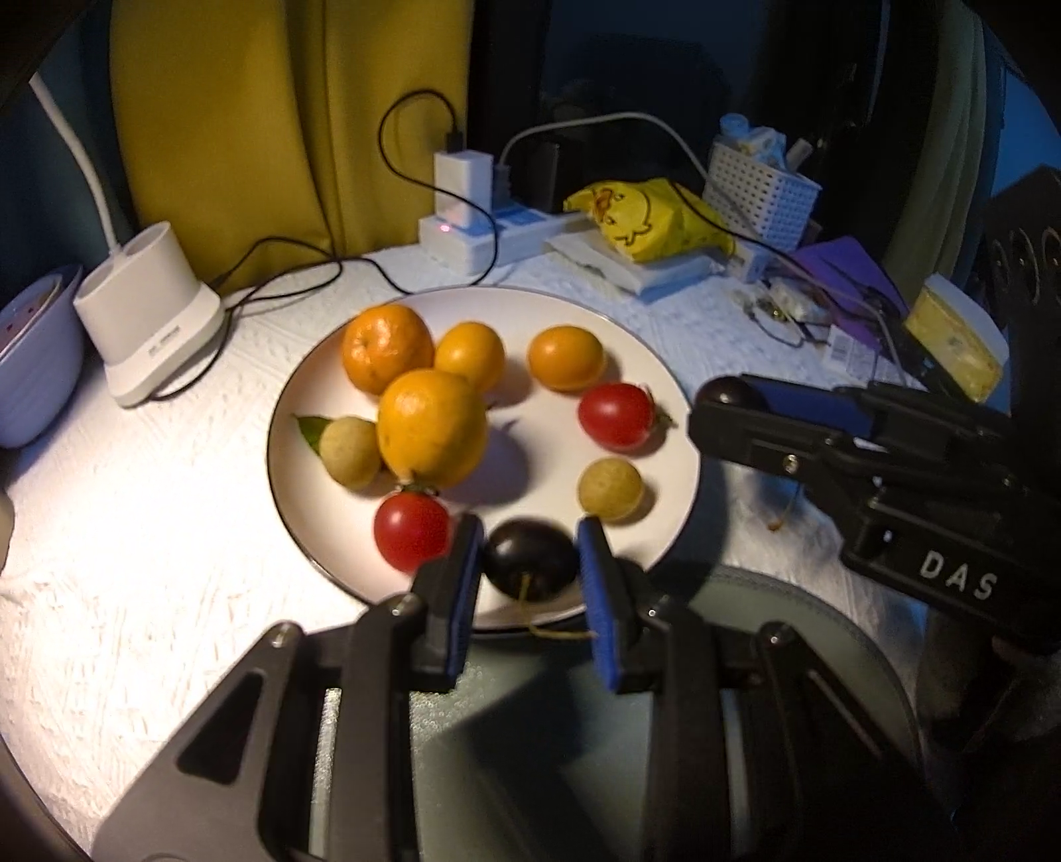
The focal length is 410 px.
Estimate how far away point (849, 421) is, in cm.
11.2
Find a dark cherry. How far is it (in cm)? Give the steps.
Location: (529, 561)
Edges: (502, 594), (558, 528)
Size in pixels = √((558 − 502)² + (594 − 528)²) = 87 px
Real size ≈ 2.4 cm
Distance = focal length × real size ÷ size in pixels = 410 × 2.4 ÷ 87 = 11.3 cm
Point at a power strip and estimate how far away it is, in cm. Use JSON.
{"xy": [478, 233], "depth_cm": 27.2}
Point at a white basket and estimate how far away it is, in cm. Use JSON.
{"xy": [763, 193], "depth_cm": 29.7}
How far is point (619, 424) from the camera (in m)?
0.164
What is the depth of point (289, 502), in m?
0.122
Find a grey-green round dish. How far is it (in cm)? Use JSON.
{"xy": [829, 637], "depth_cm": 12.4}
